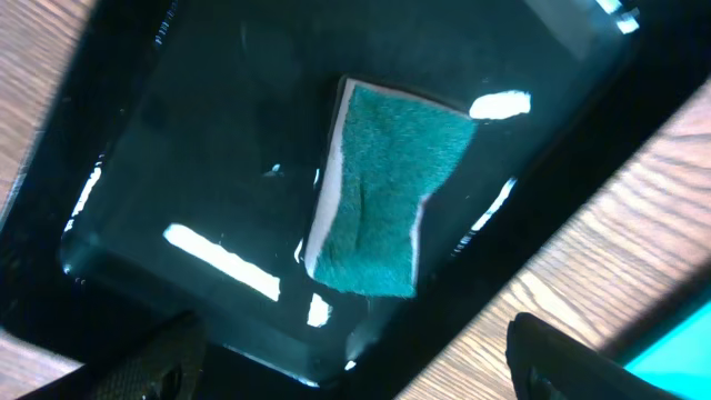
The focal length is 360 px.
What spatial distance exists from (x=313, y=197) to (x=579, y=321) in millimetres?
183

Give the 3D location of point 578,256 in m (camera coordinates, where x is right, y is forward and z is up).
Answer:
(0.126, 0.204, -0.031)

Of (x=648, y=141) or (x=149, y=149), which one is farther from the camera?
(x=149, y=149)

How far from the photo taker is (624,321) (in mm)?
225

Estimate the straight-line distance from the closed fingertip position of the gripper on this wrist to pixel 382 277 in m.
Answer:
0.069

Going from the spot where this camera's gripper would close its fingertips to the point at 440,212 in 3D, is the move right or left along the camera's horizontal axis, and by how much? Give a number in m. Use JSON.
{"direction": "right", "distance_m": 0.044}

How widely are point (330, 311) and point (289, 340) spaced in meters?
0.032

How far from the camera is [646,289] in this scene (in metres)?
0.216

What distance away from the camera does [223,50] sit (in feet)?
0.500

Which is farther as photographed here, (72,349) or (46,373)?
(46,373)

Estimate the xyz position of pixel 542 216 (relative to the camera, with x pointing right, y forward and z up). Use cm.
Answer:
(8.3, 16.0, -0.7)

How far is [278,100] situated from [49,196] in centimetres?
10.2

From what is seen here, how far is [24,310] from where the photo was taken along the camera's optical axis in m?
0.160

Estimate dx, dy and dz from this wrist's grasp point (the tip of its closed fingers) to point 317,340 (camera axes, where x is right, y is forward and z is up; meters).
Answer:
(-0.023, 0.119, -0.049)

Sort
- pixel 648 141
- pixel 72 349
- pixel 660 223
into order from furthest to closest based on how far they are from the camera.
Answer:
1. pixel 660 223
2. pixel 72 349
3. pixel 648 141

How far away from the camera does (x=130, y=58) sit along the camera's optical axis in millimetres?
139

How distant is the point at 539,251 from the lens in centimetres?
15.3

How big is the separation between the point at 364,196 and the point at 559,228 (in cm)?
8.2

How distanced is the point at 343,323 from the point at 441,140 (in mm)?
125

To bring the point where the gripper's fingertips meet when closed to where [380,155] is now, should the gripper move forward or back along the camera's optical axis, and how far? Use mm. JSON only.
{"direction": "forward", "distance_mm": 47}

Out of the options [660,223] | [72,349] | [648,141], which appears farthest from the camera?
[660,223]

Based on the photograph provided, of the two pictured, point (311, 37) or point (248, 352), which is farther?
point (248, 352)

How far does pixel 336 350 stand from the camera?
21.8cm

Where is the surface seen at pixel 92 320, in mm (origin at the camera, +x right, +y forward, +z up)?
(-134, 181, -60)

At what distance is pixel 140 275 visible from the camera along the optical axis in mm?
191

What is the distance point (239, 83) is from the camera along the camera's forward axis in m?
0.158
